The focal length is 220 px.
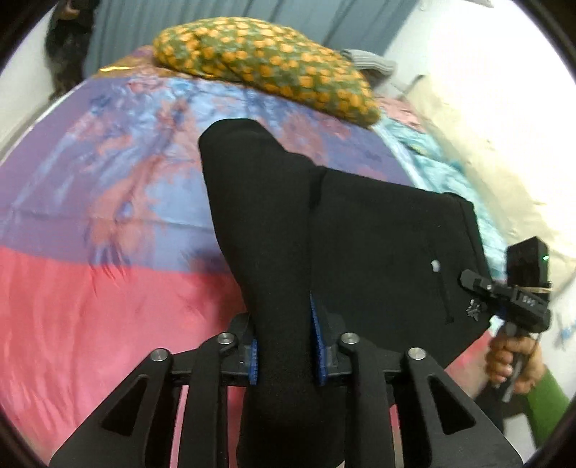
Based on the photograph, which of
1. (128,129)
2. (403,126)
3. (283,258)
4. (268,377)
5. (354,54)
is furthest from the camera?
(354,54)

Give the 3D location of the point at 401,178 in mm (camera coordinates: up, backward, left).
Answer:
(211, -694, -414)

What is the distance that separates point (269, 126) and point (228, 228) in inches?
19.08

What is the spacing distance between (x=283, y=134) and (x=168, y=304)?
47.4cm

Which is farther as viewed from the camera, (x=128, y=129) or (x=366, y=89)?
(x=366, y=89)

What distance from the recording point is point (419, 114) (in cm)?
114.6

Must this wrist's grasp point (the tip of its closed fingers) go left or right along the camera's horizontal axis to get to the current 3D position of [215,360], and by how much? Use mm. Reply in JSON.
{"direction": "left", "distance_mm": 24}

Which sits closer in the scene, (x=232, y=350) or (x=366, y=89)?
(x=232, y=350)

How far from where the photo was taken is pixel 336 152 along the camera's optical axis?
23.41 inches

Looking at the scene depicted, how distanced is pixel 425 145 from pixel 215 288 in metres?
1.19

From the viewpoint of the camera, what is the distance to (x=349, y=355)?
0.07 m

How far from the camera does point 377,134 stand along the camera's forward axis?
88.3 cm

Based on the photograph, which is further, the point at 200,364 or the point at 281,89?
the point at 281,89

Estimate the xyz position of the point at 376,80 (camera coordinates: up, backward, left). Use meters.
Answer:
(1.607, -1.697, -0.932)

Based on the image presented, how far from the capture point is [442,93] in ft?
3.17

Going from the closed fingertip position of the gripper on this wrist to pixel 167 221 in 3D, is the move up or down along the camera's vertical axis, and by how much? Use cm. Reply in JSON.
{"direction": "up", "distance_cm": 5.6}

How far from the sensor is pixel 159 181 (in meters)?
0.29

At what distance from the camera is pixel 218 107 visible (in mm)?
495

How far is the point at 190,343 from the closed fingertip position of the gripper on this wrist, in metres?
0.13

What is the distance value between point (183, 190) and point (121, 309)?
7.55 inches

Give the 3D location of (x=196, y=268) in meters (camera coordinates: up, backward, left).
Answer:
(-0.035, -0.244, 0.104)

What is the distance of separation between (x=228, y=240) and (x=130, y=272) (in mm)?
167

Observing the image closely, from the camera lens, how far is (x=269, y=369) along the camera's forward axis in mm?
81

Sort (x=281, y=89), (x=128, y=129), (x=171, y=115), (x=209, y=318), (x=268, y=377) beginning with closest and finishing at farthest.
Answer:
(x=268, y=377) < (x=209, y=318) < (x=128, y=129) < (x=171, y=115) < (x=281, y=89)

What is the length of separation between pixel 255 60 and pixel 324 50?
35.9 cm

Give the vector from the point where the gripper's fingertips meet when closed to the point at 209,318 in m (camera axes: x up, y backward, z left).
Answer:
(-0.050, -0.086, 0.080)

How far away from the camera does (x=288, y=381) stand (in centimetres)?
7.8
